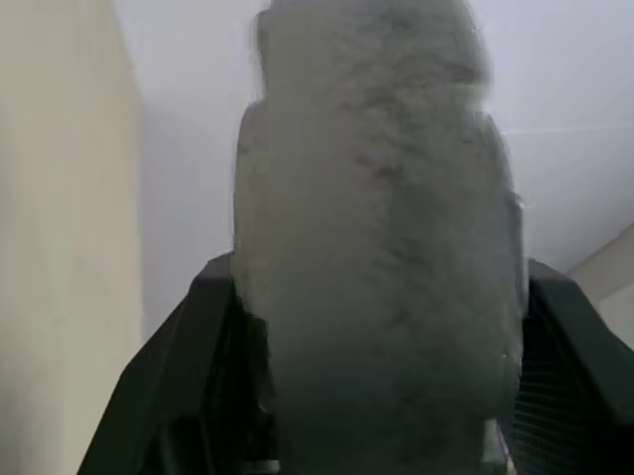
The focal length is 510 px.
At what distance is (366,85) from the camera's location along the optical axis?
0.236 ft

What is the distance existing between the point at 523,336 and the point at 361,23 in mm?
52

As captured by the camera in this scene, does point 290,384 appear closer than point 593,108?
Yes

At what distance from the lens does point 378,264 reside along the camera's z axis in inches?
2.47

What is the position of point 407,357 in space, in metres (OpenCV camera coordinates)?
(0.011, 0.015, 0.062)

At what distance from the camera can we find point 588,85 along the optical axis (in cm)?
80.4

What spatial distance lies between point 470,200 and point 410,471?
37 mm

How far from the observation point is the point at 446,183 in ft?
0.212

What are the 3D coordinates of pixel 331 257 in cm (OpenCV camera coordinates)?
(0.2, 0.3, 6.3)

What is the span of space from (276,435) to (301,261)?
0.023 meters

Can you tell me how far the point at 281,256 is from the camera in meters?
0.064

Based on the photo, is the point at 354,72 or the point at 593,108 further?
the point at 593,108

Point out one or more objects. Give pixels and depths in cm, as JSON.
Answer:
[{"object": "housing", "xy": [377, 254], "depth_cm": 6.3}]

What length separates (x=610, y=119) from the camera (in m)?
0.850

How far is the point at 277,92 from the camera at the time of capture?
74mm

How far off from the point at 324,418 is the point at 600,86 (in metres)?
0.914

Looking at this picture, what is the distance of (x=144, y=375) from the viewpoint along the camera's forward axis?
6.2 cm

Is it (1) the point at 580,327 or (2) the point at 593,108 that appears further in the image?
(2) the point at 593,108
